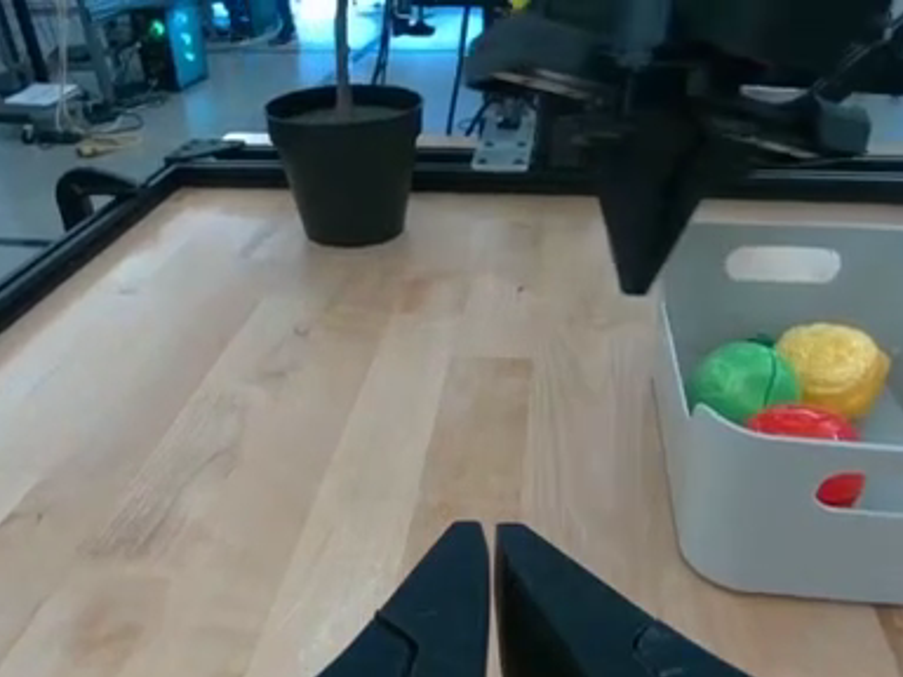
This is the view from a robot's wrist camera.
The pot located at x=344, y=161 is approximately 10.0 cm in width.
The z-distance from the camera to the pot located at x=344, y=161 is 54.7 cm.
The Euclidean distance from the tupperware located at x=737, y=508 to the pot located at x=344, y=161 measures 39.3 cm.
